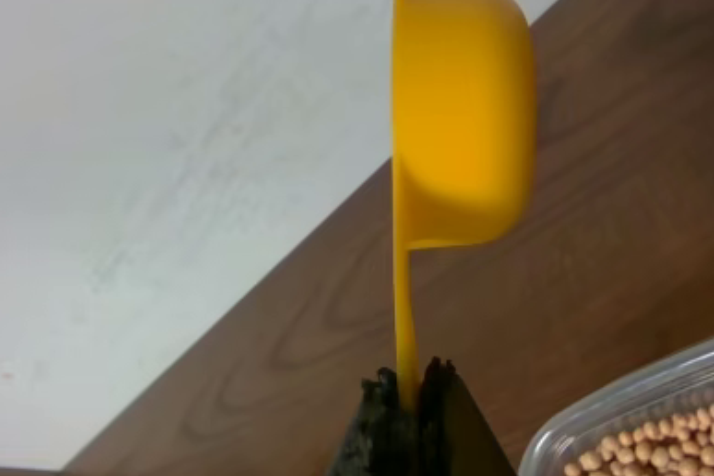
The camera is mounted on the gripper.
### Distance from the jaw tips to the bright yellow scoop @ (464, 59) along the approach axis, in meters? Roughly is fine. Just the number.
0.05

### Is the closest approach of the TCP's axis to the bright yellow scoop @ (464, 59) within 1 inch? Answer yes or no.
no

